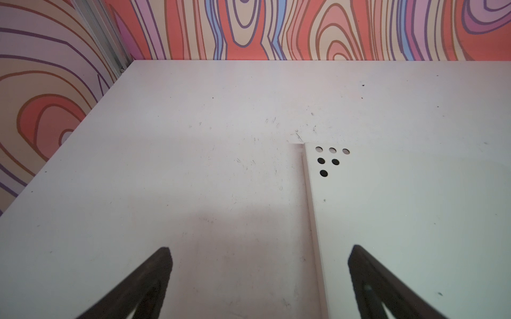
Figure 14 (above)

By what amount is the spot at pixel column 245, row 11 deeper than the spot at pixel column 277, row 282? That's about 204 millimetres.
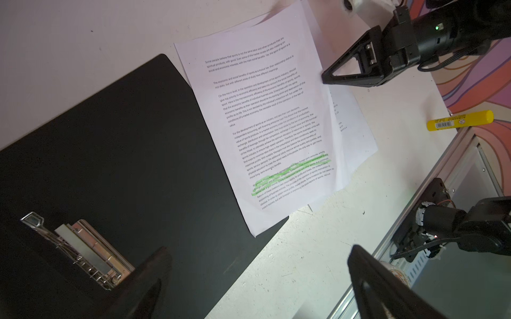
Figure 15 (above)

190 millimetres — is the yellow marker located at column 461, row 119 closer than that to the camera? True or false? false
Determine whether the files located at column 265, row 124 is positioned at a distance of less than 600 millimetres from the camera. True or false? true
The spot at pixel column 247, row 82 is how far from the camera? The spot at pixel column 247, row 82 sits about 291 millimetres away.
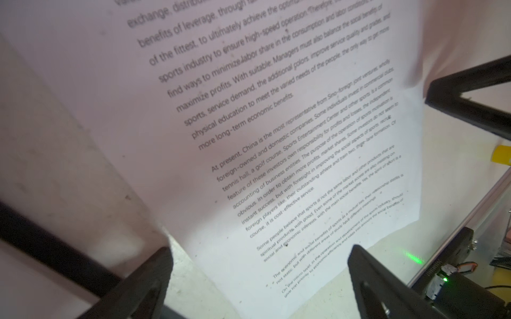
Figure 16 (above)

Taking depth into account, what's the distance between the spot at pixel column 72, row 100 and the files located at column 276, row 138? Roughly 89 millimetres in a straight line.
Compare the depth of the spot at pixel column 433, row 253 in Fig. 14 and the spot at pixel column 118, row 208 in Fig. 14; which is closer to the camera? The spot at pixel column 433, row 253 in Fig. 14, by the look of it.
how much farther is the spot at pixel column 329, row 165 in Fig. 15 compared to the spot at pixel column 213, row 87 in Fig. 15 Approximately 63 millimetres.
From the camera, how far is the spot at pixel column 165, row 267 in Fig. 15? It's about 89 millimetres away.
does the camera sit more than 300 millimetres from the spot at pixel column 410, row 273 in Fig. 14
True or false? false
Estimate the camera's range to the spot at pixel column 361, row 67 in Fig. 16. Roughly 117 millimetres.
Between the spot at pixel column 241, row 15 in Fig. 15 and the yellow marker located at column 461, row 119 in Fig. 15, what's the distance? It's about 486 millimetres.
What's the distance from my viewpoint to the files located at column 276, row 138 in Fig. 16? The camera is 105 millimetres from the files located at column 276, row 138 in Fig. 16.
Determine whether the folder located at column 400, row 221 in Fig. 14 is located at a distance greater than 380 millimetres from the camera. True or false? false
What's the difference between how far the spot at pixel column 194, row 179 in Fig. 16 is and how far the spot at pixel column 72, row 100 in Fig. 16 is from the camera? Approximately 26 millimetres.
